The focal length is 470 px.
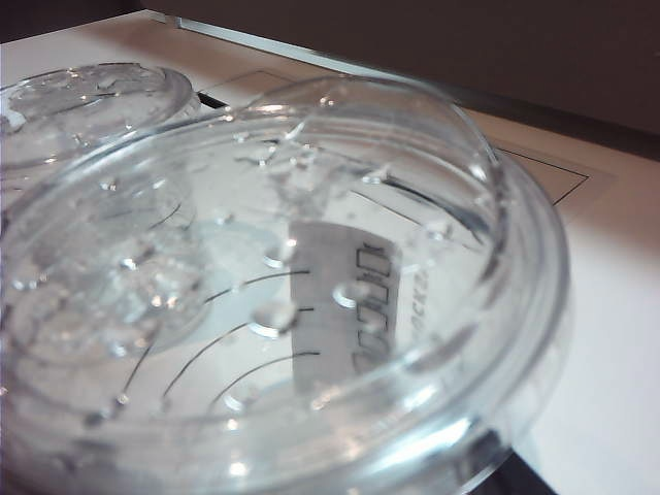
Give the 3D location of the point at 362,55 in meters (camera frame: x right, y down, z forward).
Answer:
(0.026, -0.184, 0.454)

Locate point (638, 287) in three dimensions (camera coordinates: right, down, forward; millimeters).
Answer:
(142, 19, 222)

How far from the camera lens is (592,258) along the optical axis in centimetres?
24.0

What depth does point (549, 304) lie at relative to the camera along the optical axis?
8.43 inches

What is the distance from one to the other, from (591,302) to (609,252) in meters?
0.042

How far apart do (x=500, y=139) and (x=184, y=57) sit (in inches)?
17.33

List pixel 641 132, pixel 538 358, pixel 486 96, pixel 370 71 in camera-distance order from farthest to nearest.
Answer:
pixel 370 71 > pixel 486 96 > pixel 641 132 > pixel 538 358

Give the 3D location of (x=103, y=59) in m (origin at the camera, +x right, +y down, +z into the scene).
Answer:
(-0.312, -0.251, 0.632)

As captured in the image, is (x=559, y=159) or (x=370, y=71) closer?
(x=559, y=159)

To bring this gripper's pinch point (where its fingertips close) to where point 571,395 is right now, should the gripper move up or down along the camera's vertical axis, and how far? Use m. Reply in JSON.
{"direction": "down", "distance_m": 0.020}

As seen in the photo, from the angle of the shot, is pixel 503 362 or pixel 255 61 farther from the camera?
pixel 255 61

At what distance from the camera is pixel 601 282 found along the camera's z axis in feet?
0.742

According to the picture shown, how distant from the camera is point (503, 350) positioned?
0.621 ft

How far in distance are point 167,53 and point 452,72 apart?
0.416m

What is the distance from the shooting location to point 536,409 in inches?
6.90

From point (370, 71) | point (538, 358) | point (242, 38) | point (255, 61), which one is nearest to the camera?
point (538, 358)

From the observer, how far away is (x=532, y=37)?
0.324m

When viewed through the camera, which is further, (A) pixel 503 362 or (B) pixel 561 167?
(B) pixel 561 167

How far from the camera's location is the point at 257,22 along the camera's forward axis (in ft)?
1.832

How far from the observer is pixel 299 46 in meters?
0.522

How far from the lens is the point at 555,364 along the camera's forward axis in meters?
0.190

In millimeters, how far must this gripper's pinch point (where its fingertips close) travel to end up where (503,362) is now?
118

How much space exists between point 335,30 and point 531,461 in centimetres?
42.4

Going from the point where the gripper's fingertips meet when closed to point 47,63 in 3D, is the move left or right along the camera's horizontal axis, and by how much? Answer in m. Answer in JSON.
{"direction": "left", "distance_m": 0.386}

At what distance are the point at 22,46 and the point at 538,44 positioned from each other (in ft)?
2.606

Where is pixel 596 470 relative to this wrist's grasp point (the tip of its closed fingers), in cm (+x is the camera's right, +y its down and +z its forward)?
(9.7, 3.9, 6.2)

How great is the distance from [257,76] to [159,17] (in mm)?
402
